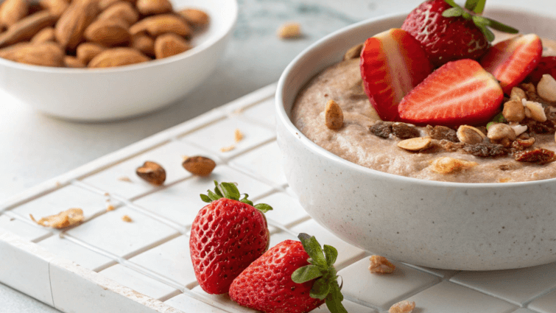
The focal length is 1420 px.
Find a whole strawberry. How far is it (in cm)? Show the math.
Position in the image: (291, 280)
Edge pixels: (230, 288), (336, 274)
Span in the image = √((336 - 230)² + (288 - 274)²) = 107 px
Actual span ≈ 3.4 cm
Depth = focal length · actual span / span in the image = 1420 · 3.4 / 107 = 45.1 cm
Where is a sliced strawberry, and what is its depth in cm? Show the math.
Position in the image: (454, 96)
Edge pixels: (398, 108), (499, 86)
Span in the image = √((499 - 398)² + (108 - 86)²) = 103 px
Actual span ≈ 3.5 cm
Depth = focal length · actual span / span in the image = 1420 · 3.5 / 103 = 48.3 cm
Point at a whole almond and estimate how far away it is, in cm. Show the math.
Position in the image: (162, 26)
Edge pixels: (132, 26), (189, 26)
Span in the image = 189 - 132 = 57 px
Actual span ≈ 2.6 cm
Depth = focal length · actual span / span in the image = 1420 · 2.6 / 57 = 64.8 cm
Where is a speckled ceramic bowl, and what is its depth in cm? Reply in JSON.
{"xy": [481, 206], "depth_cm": 44.1}
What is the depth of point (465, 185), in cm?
43.8
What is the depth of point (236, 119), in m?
0.57
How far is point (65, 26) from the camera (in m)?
0.62
